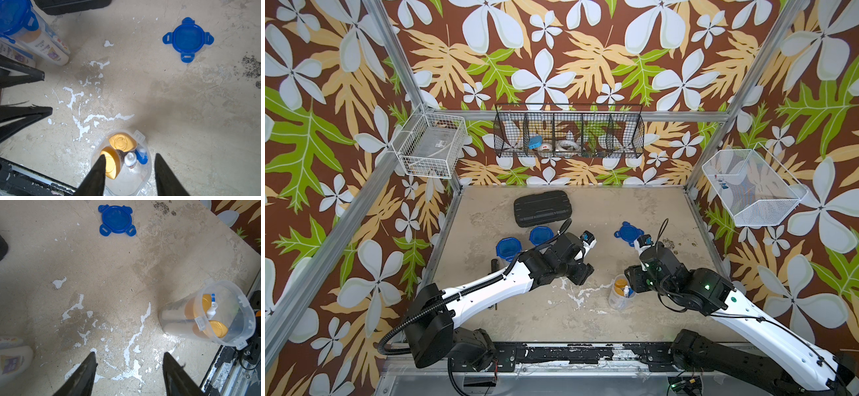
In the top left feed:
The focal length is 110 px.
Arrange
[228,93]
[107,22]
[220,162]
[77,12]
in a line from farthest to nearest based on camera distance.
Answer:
[77,12] → [107,22] → [228,93] → [220,162]

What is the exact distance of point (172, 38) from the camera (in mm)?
310

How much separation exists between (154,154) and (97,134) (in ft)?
0.499

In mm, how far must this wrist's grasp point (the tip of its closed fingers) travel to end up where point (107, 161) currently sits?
82

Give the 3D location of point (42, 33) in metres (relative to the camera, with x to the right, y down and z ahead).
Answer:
(-0.200, -0.136, 0.246)

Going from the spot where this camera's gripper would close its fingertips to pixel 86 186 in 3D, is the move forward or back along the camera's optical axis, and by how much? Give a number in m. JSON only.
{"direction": "back", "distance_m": 0.033}

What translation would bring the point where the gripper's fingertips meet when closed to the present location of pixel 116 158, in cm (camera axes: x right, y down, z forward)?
(-2.0, 3.4, 6.9)

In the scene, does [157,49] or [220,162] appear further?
[157,49]

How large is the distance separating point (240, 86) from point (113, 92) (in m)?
0.318

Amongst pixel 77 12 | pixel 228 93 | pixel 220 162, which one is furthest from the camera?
pixel 77 12

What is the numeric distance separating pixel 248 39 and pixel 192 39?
139 millimetres

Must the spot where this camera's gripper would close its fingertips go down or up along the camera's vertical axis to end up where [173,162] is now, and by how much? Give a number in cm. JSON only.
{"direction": "down", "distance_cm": 8.9}

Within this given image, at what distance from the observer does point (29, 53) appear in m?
0.371

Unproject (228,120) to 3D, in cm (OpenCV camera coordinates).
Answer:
(22.9, 4.9, 26.1)

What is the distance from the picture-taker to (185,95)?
283 mm

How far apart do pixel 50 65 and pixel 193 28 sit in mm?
444

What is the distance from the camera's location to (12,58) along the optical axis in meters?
0.292

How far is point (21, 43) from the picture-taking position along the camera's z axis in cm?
23.4

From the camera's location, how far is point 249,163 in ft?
0.792

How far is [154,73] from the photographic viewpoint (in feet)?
0.997

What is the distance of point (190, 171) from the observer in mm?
252

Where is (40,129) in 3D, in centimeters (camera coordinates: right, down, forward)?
(-26.0, 8.5, 31.5)

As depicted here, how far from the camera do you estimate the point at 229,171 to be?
0.243 m

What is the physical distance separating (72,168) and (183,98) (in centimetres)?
33.3

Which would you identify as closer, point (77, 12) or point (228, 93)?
point (228, 93)

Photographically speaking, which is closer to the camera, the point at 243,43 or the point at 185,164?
the point at 185,164

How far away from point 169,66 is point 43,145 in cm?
40.4
